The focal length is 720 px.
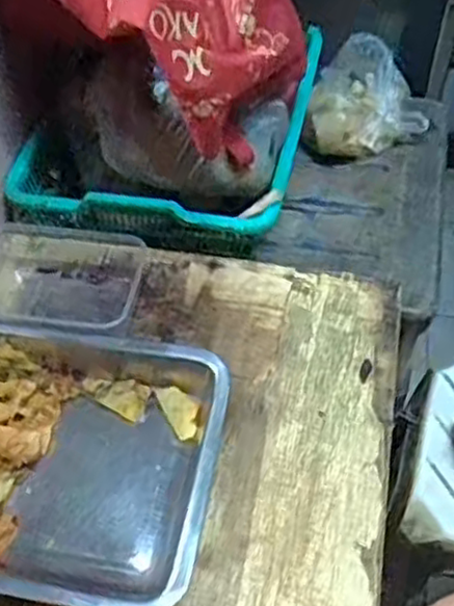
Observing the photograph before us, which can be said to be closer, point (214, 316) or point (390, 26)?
point (214, 316)

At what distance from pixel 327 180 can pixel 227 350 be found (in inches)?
13.55

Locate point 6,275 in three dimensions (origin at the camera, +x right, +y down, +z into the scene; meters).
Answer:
(-0.235, -0.028, 0.765)

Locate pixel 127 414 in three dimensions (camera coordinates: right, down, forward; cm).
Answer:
(-9.2, 10.3, 65.6)

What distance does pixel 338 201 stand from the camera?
0.926m

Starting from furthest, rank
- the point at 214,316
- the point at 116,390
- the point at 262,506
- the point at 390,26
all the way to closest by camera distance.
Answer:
1. the point at 390,26
2. the point at 214,316
3. the point at 116,390
4. the point at 262,506

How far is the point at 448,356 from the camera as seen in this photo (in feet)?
5.331

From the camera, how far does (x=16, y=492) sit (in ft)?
2.004

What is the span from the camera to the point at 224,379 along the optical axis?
2.068ft

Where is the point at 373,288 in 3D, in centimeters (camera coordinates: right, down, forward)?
(14.7, -1.4, 74.0)

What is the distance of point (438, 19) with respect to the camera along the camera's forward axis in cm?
100.2

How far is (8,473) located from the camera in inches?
24.16

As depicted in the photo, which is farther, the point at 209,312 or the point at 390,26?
the point at 390,26

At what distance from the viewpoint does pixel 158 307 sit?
738mm

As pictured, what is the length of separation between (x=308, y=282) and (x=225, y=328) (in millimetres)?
100

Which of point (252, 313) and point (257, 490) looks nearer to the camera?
point (257, 490)

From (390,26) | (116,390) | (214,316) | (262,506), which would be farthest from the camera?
(390,26)

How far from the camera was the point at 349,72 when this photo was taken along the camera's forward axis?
1011 mm

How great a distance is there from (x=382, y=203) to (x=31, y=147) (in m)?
0.424

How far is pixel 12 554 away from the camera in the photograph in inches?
22.70

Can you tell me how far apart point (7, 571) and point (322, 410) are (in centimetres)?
30.6

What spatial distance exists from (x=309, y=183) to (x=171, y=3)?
0.358 metres

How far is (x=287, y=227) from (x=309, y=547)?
1.404 ft
